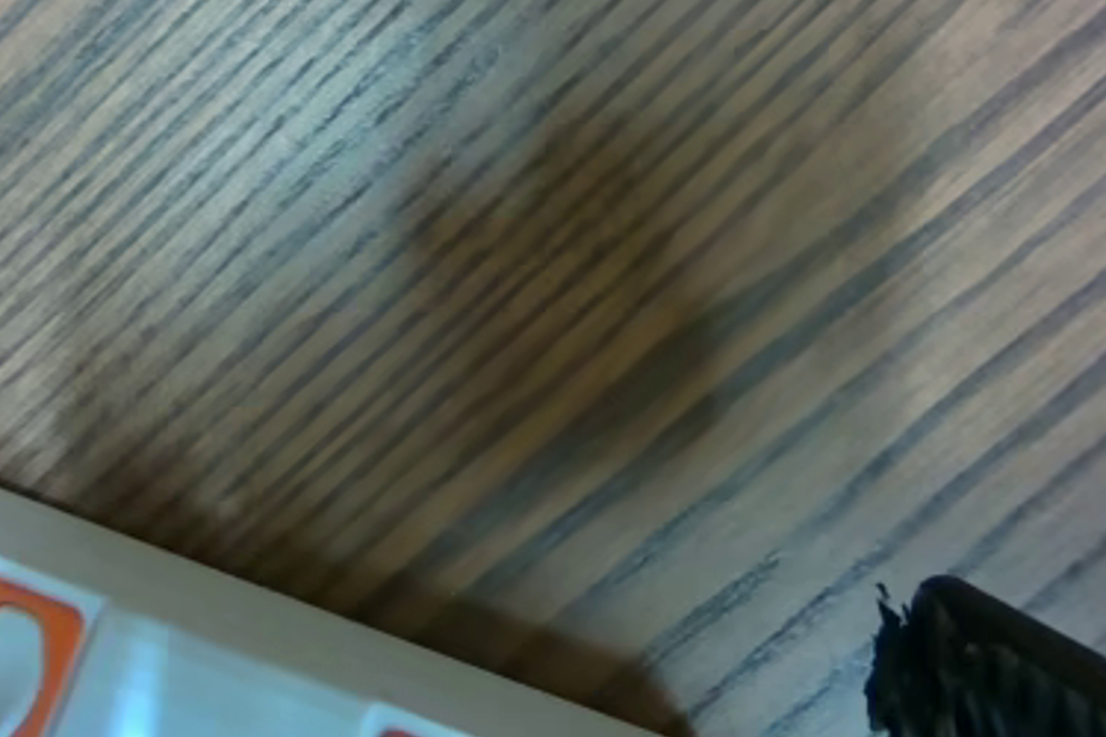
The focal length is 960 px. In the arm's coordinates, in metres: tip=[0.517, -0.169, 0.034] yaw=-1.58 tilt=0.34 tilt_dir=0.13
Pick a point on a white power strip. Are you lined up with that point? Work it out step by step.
White power strip: pixel (166, 685)
Spot straight below the gripper: (455, 504)
Error right in the image ≈ -0.034 m
Error up in the image ≈ -0.016 m
Image right, in the arm's axes = (cos(yaw), sin(yaw)) = (cos(-1.58), sin(-1.58)) = (-0.009, -1.000)
Image up, in the arm's axes = (-sin(yaw), cos(yaw)) = (1.000, -0.009)
Move = error right × image right + error up × image up = -0.034 × (-0.009, -1.000) + (-0.016) × (1.000, -0.009) = (-0.016, 0.034) m
New position = tip + move = (0.517, -0.169) + (-0.016, 0.034) = (0.501, -0.135) m
Length of the move = √((-0.016)² + 0.034²) = 0.038 m
Lined up (within 0.02 m)? 0.038 ≥ 0.02, so no
